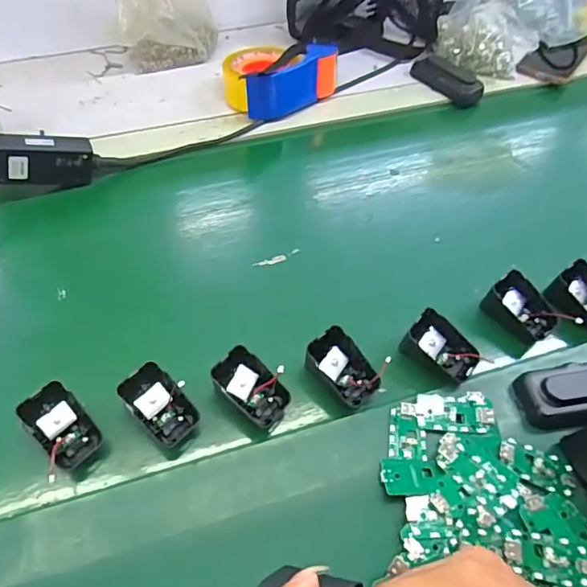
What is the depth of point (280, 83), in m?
0.69
